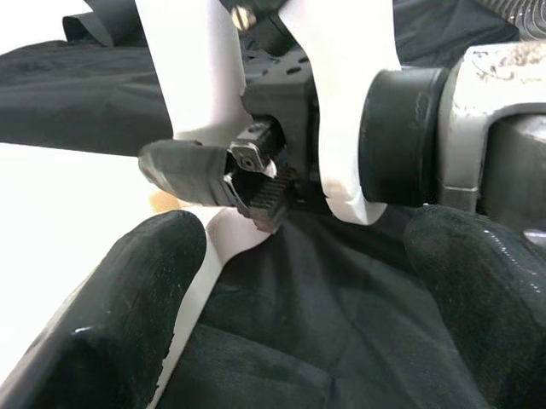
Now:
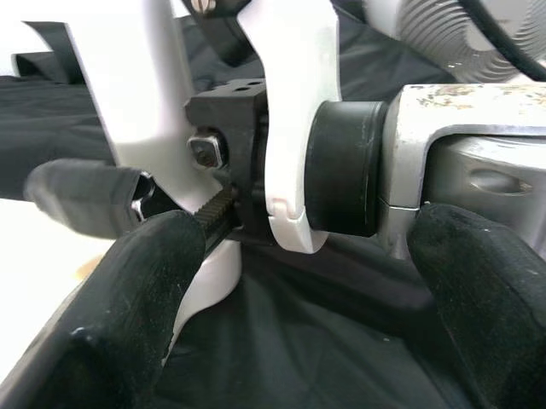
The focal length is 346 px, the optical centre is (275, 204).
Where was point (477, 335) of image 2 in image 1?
on the gripper
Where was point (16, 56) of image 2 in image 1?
[64, 19]
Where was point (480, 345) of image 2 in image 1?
on the gripper
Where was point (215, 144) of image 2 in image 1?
moved
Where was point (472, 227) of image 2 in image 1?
on the gripper
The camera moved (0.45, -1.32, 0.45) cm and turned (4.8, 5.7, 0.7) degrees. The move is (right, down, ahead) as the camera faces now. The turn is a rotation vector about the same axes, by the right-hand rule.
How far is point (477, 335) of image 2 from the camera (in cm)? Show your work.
Match in image 1: it moves with the camera, so can't triangulate
Estimated depth ≈ 7.0 cm
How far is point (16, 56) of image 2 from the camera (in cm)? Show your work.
Match in image 1: (64, 19)
Lens distortion: small
Without the rotation = (64, 19) rotated by (-4.8, -5.7, -0.7) degrees = (22, 47)
Parallax in y = 47 - 56 = -9 px, too small to triangulate
Estimated depth ≈ 44.1 cm
